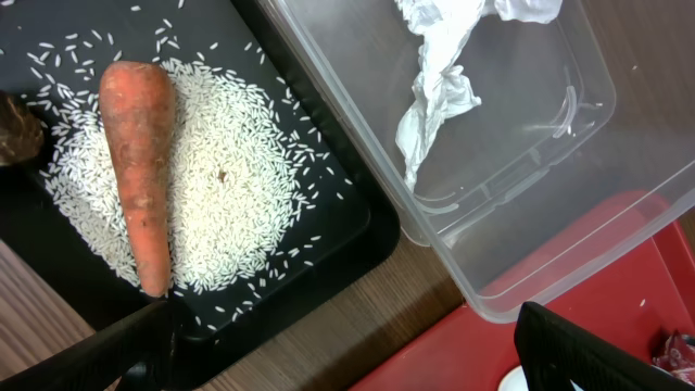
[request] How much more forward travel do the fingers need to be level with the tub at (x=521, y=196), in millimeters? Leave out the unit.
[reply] 174
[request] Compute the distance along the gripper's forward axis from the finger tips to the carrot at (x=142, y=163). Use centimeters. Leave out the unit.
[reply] 11.5
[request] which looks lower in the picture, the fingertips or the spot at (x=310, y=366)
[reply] the spot at (x=310, y=366)
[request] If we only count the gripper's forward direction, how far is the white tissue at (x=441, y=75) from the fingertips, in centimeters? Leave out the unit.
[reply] 14.0
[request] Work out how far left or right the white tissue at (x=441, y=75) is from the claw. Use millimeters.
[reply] right 54
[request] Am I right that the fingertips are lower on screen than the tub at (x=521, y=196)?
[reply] yep
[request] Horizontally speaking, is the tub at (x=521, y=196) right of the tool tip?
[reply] yep
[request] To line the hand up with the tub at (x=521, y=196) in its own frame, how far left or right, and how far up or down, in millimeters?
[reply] right 135 / down 48
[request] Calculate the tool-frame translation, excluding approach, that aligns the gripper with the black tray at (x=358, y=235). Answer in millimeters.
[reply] right 8 / down 67
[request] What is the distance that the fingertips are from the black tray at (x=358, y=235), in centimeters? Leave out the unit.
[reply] 16.3
